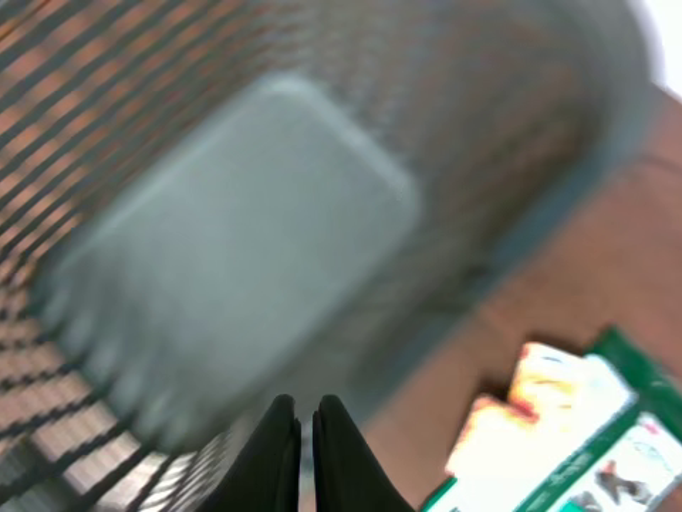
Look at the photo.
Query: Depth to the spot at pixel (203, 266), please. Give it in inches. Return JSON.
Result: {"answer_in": 16.9}
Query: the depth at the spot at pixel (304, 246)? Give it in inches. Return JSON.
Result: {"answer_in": 17.5}
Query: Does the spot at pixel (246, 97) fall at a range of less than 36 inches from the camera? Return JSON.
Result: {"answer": true}
